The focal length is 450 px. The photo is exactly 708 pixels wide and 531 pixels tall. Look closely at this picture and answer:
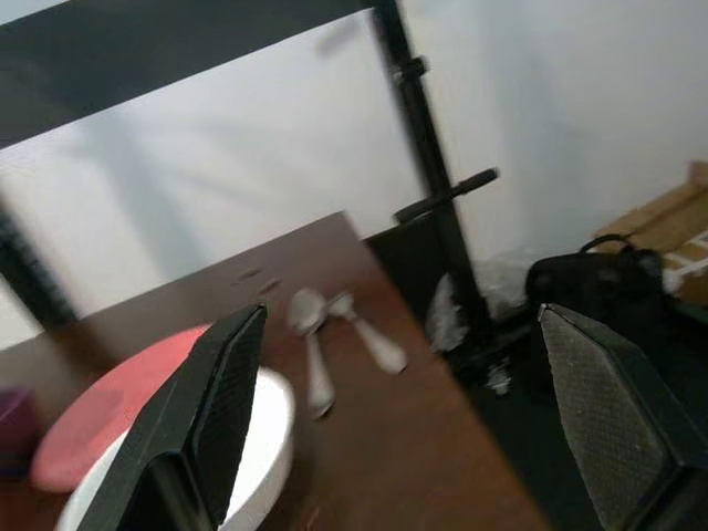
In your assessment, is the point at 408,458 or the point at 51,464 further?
the point at 51,464

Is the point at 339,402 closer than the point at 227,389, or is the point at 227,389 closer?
the point at 227,389

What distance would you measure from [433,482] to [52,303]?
0.870 m

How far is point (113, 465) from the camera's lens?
2.63 inches

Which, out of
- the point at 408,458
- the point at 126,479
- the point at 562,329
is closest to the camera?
the point at 126,479

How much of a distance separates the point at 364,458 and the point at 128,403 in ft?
0.917

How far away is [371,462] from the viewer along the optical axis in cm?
26.4

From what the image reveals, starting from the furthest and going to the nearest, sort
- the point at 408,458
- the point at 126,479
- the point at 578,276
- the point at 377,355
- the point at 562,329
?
the point at 578,276
the point at 377,355
the point at 408,458
the point at 562,329
the point at 126,479

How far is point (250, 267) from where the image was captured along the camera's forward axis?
2.289 feet

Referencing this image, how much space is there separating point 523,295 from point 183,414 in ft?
3.854

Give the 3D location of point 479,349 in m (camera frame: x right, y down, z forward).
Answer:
(0.303, 0.215, 1.068)

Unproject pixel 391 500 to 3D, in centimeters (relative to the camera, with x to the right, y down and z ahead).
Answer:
(2.0, 12.7, 23.3)

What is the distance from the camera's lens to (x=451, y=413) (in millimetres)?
275

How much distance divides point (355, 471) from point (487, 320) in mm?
861

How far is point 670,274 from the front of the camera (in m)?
1.025

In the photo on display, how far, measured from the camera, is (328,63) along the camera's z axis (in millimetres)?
980

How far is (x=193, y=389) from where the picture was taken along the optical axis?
0.075 metres

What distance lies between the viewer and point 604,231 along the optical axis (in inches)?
46.21

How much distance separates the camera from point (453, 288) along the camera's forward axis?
1.050 metres

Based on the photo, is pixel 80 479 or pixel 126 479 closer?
pixel 126 479

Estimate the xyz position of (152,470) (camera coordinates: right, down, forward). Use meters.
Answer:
(-0.028, 0.030, 0.063)

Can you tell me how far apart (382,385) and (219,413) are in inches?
10.42

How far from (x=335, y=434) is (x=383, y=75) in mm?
894
